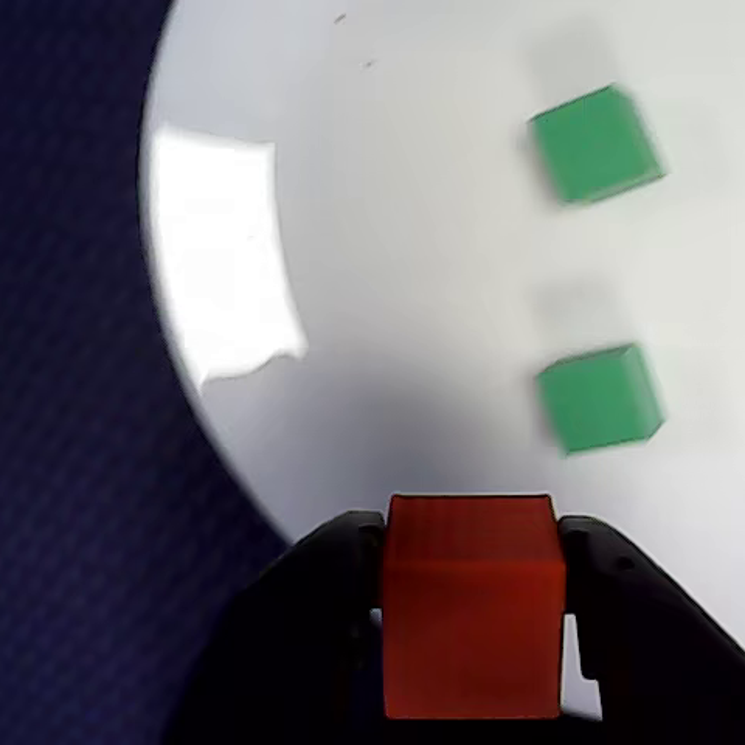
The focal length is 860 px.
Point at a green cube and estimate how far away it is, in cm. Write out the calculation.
Position in the image: (598, 399)
Opposite edges: (548, 413), (651, 388)
Size in the image = √((651 - 548)² + (413 - 388)²) = 106 px
True size ≈ 2.6 cm
Distance = focal length · true size / size in the image = 860 · 2.6 / 106 = 21.1 cm
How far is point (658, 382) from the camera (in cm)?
21.4
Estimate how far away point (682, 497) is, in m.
0.22
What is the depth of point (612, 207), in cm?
21.3
